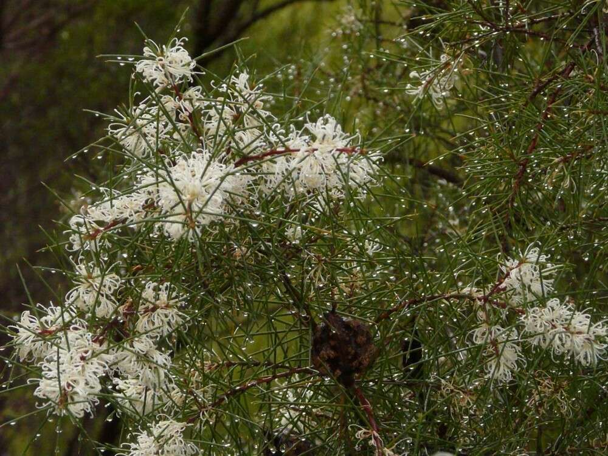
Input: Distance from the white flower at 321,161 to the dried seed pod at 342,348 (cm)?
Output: About 7.6 centimetres.
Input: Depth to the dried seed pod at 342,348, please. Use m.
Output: Maybe 0.513 metres.
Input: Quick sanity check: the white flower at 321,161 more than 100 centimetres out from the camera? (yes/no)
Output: No
